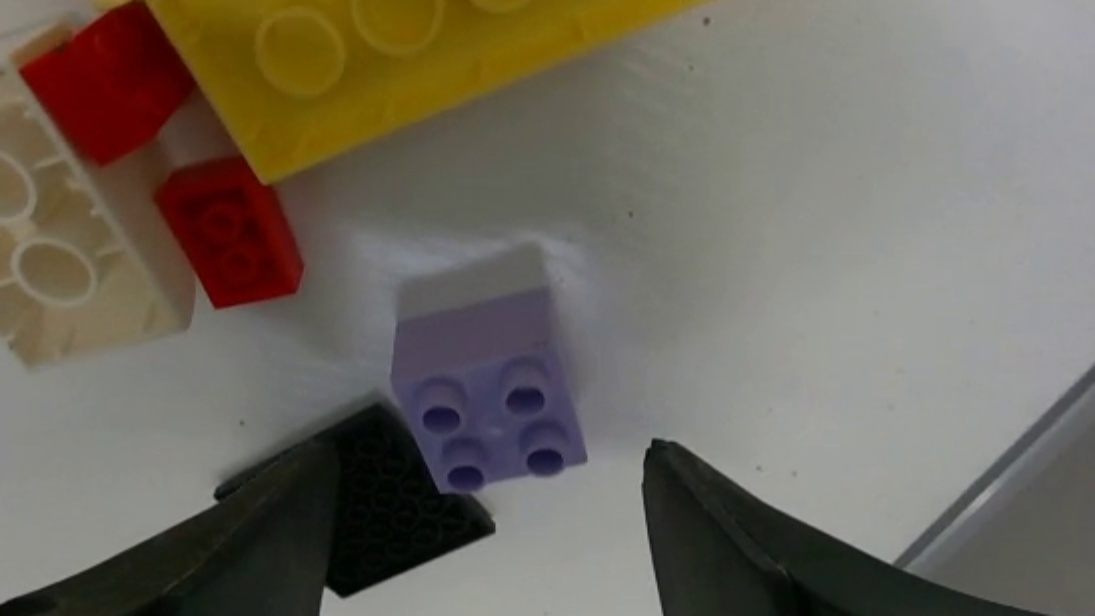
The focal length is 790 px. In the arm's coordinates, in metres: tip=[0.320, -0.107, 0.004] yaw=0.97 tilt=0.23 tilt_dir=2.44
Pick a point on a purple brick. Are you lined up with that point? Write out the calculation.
Purple brick: pixel (492, 391)
Spot straight below the gripper: (487, 446)
Error right in the image ≈ 0.002 m
Error up in the image ≈ 0.013 m
Image right, in the arm's axes = (cos(yaw), sin(yaw)) = (cos(0.97), sin(0.97)) = (0.565, 0.825)
Image up, in the arm's axes = (-sin(yaw), cos(yaw)) = (-0.825, 0.565)
Move = error right * image right + error up * image up = 0.002 * (0.565, 0.825) + 0.013 * (-0.825, 0.565) = (-0.010, 0.009) m
Goal = tip + move = (0.320, -0.107) + (-0.010, 0.009) = (0.310, -0.098) m
Distance to move = sqrt((-0.010)^2 + 0.009^2) = 0.013 m
Lined up (within 0.02 m)? 0.013 < 0.02, so yes
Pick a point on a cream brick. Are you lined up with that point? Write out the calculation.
Cream brick: pixel (18, 235)
Spot straight below the gripper: (487, 446)
Error right in the image ≈ -0.072 m
Error up in the image ≈ 0.048 m
Image right, in the arm's axes = (cos(yaw), sin(yaw)) = (cos(0.97), sin(0.97)) = (0.565, 0.825)
Image up, in the arm's axes = (-sin(yaw), cos(yaw)) = (-0.825, 0.565)
Move = error right * image right + error up * image up = -0.072 * (0.565, 0.825) + 0.048 * (-0.825, 0.565) = (-0.080, -0.032) m
Goal = tip + move = (0.320, -0.107) + (-0.080, -0.032) = (0.240, -0.139) m
Distance to move = sqrt((-0.080)^2 + (-0.032)^2) = 0.086 m
Lined up (within 0.02 m)? 0.086 >= 0.02, so no
